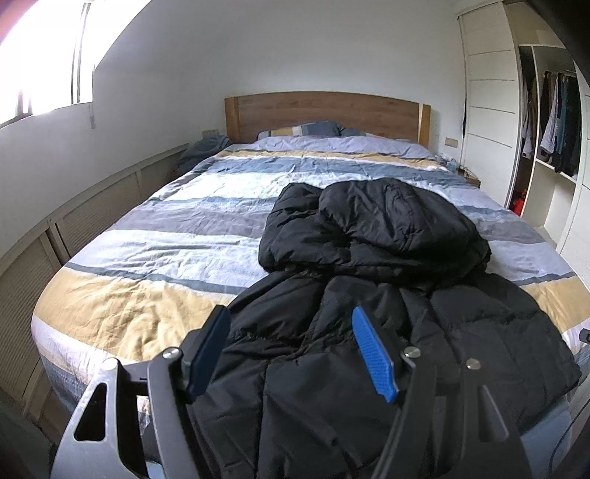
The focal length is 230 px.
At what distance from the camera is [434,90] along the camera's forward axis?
4.614 feet

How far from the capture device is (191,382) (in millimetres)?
62

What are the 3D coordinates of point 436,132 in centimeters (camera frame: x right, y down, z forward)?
(137.2, -109.8, 163.5)

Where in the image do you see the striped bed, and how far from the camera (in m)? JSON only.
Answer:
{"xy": [155, 235], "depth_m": 0.518}

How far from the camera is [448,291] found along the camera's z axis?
10.62 inches

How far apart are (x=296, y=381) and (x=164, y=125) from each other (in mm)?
1976

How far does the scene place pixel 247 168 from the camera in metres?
1.075

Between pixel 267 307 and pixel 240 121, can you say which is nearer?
pixel 267 307

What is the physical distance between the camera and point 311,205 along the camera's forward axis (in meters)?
0.443

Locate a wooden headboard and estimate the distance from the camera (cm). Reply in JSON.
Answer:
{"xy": [324, 114], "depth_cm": 164.4}

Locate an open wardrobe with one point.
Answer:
[553, 121]

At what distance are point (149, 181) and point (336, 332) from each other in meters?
1.718

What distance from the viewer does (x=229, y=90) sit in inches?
62.68

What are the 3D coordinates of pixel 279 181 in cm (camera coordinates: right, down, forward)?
(-5.1, -26.1, 86.9)

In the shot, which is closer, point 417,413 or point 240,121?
point 417,413

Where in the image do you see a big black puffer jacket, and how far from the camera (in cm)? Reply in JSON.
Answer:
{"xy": [368, 294], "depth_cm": 27.6}

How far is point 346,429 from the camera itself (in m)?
0.128

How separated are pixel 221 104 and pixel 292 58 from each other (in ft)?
2.461

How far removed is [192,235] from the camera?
520mm

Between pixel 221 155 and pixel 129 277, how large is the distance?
4.043 ft

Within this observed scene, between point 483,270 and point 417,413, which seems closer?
point 417,413
